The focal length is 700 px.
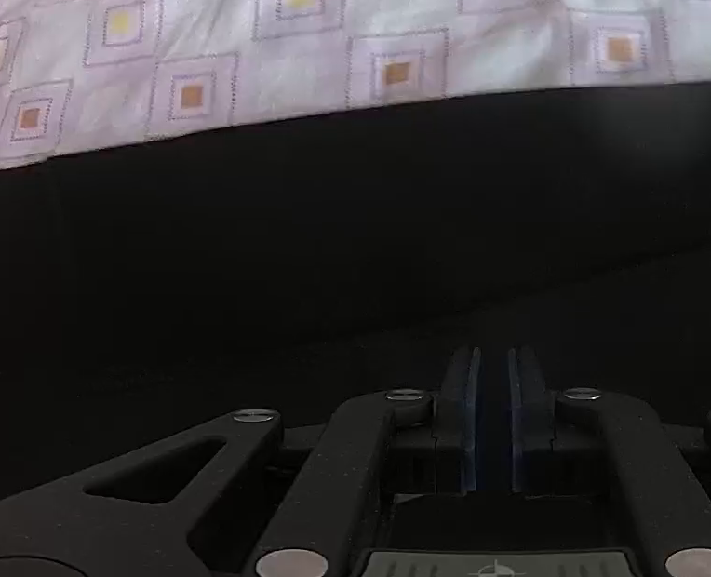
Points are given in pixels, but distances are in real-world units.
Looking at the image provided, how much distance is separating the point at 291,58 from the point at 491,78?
0.274 feet

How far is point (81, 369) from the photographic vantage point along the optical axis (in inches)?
9.72

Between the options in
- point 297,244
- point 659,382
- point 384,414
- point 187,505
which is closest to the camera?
point 187,505

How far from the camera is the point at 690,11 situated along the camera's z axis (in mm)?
239

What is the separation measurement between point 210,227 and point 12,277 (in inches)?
3.59

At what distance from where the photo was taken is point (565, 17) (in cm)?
24.9

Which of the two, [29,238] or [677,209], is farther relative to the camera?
[29,238]

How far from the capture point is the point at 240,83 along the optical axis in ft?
0.908

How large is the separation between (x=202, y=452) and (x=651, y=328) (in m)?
0.166

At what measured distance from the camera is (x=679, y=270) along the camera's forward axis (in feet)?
0.697

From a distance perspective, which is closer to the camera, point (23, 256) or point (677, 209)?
point (677, 209)

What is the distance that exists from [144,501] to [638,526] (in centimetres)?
6.0

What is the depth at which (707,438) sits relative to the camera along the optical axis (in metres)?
0.085

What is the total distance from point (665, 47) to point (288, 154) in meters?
0.152

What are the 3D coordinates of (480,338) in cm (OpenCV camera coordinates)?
(4.0, 1.6, 22.2)

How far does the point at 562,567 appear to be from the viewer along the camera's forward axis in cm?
6.1

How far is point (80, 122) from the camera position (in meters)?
0.292

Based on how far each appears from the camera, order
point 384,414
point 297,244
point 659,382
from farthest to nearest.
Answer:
point 297,244, point 659,382, point 384,414

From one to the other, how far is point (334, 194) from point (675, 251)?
0.119 meters

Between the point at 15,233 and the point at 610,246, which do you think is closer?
the point at 610,246

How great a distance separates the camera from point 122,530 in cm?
7.2

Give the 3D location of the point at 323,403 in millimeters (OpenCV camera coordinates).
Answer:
(-11, 38, 226)

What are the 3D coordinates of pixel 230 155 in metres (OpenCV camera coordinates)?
(-0.047, -0.048, 0.251)
